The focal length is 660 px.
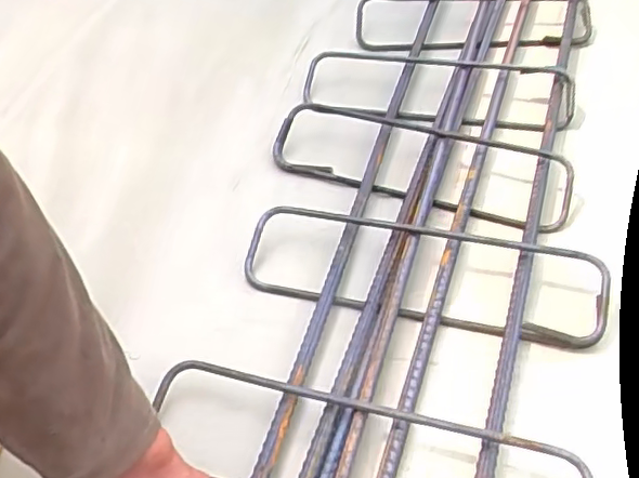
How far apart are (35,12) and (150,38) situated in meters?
0.262

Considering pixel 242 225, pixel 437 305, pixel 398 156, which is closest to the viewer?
pixel 437 305

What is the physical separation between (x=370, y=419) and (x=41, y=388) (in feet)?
0.787

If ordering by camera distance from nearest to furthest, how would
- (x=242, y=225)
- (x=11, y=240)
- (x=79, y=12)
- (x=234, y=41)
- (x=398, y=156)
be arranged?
(x=11, y=240) → (x=242, y=225) → (x=398, y=156) → (x=234, y=41) → (x=79, y=12)

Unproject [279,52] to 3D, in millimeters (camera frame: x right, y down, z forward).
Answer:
(-50, -236, 832)

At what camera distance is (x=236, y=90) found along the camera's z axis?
0.859m

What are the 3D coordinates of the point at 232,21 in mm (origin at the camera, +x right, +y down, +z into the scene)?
(-131, -327, 985)

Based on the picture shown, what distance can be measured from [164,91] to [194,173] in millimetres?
303

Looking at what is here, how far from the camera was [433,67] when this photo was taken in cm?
80.9

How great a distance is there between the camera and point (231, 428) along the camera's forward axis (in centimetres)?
50.3

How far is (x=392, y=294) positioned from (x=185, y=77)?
515mm

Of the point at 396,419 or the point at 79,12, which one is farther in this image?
the point at 79,12

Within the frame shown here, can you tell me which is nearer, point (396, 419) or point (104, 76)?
point (396, 419)

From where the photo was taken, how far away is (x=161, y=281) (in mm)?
587

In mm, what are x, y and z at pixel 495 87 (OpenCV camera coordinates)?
(209, -181, 780)

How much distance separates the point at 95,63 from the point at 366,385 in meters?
0.695

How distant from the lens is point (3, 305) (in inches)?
10.67

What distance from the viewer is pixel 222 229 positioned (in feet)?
1.992

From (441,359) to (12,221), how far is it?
36.1cm

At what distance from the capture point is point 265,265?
1.973 ft

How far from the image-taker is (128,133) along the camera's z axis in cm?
90.9

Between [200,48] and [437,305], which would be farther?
[200,48]

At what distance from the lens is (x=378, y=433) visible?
1.500 ft
